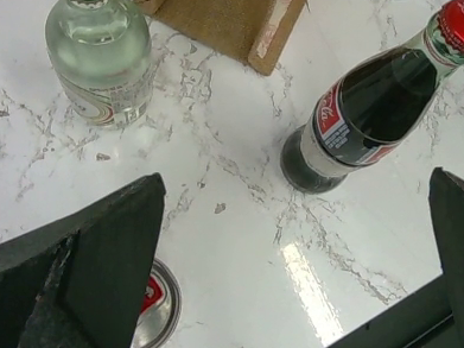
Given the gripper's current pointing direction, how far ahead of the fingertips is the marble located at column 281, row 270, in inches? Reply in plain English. The forward distance from the fingertips along the gripper's axis to the marble located at column 281, row 270 is 2.9 inches.
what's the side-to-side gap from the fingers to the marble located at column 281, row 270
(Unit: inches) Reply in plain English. The TCP must translate sideways to align with the marble located at column 281, row 270, by 0.5 inches left.
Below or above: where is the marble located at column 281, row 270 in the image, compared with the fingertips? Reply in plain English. In the image, the marble located at column 281, row 270 is below the fingertips.
